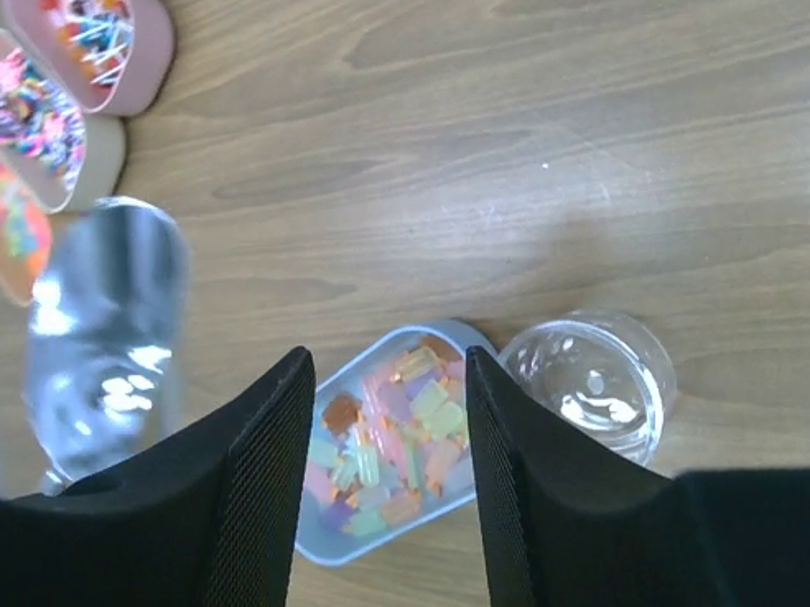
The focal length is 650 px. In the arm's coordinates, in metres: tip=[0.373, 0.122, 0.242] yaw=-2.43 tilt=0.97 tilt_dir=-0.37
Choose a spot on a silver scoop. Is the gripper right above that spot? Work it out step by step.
Silver scoop: pixel (109, 257)
Spot straight below the gripper: (649, 288)
Offset right in the picture ≈ -0.104 m
Offset up in the picture ≈ 0.022 m
Picture right, in the arm's axes = (cos(yaw), sin(yaw)) = (cos(-2.43), sin(-2.43)) = (-0.757, -0.653)
Picture up, in the arm's axes = (-sin(yaw), cos(yaw)) = (0.653, -0.757)
Move = offset right × picture right + offset up × picture up = -0.104 × (-0.757, -0.653) + 0.022 × (0.653, -0.757) = (0.093, 0.051) m
Goal = tip + move = (0.373, 0.122) + (0.093, 0.051) = (0.466, 0.173) m
Length of the move = √(0.093² + 0.051²) = 0.106 m
Lined up (within 0.02 m)? 0.106 ≥ 0.02, so no
